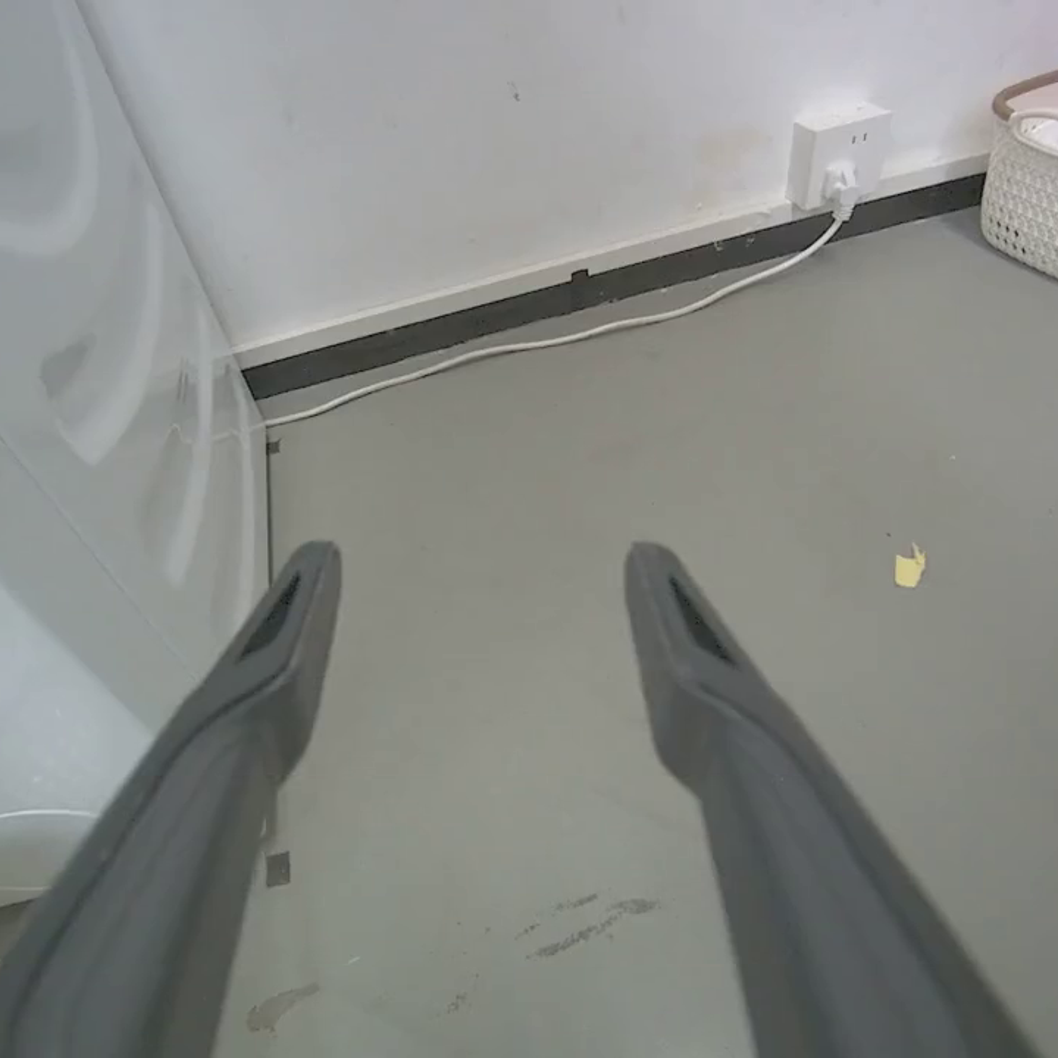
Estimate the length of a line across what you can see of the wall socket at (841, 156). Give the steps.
Actual size ≈ 10.3 cm
Edges: (791, 156), (883, 156)
Size in the image = 883 - 791 = 92 px
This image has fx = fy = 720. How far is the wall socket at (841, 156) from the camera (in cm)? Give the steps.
Distance from the camera = focal length * actual size / size in the image = 720 * 10.3 / 92 = 80.6 cm
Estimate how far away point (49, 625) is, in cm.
29.2
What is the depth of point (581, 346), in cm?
81.5
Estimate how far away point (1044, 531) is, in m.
0.551
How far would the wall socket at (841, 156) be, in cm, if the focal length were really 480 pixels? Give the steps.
Distance from the camera = focal length * actual size / size in the image = 480 * 10.3 / 92 = 53.7 cm
